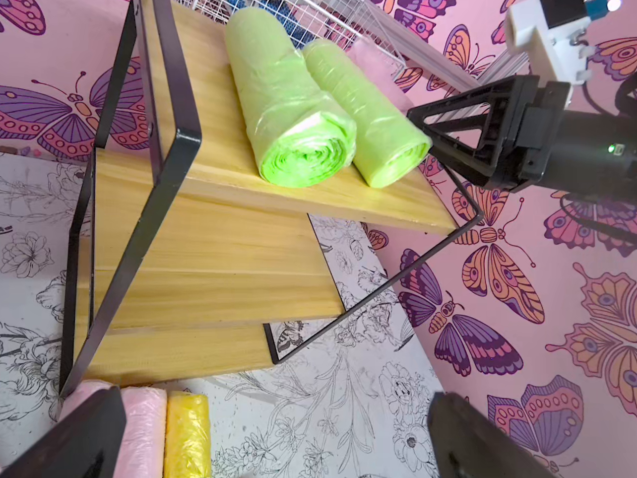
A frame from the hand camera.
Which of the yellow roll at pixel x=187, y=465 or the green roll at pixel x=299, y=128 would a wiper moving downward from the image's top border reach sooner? the green roll
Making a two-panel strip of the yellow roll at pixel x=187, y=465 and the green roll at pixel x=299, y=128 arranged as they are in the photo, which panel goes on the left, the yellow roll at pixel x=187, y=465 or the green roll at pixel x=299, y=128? the yellow roll
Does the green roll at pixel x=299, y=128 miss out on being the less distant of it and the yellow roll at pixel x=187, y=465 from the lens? no
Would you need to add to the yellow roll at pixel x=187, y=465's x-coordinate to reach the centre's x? yes
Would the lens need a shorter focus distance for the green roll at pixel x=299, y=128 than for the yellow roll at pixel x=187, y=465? yes
